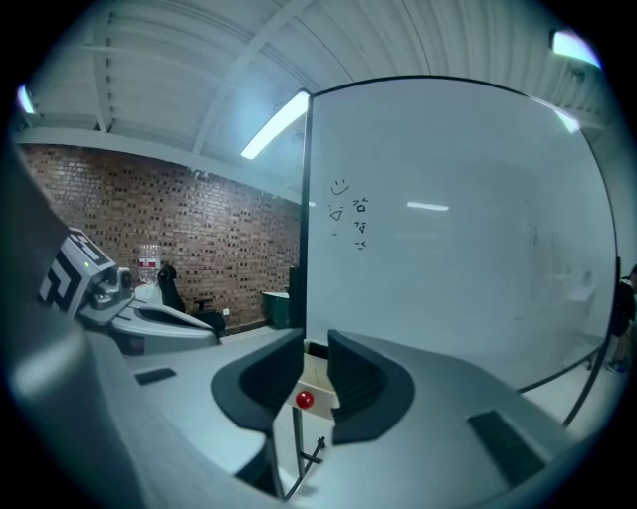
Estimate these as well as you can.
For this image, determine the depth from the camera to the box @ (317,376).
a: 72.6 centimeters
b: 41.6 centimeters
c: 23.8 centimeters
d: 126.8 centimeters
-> c
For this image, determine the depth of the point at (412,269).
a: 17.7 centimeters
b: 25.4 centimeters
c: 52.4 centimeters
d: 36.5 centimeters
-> b
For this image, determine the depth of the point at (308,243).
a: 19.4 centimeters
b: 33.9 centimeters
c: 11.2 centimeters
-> b
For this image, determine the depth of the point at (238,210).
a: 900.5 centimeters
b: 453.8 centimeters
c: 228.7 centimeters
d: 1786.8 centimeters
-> c
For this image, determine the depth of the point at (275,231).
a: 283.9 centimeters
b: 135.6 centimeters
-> a
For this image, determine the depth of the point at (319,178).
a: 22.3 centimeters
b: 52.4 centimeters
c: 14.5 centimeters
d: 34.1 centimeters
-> d
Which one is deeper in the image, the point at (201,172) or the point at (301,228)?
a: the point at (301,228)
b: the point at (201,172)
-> b
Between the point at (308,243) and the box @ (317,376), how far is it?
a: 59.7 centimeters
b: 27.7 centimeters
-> b
